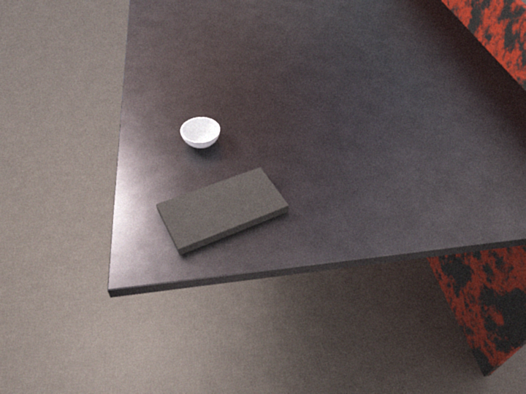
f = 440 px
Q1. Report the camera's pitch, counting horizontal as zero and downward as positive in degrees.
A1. 48

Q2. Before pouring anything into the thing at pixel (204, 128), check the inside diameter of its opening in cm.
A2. 8.8

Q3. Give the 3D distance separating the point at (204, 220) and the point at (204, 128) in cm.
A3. 30.0

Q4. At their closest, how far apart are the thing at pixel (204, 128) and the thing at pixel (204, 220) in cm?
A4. 11.6

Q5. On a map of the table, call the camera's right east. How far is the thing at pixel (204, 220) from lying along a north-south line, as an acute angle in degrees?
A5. 60

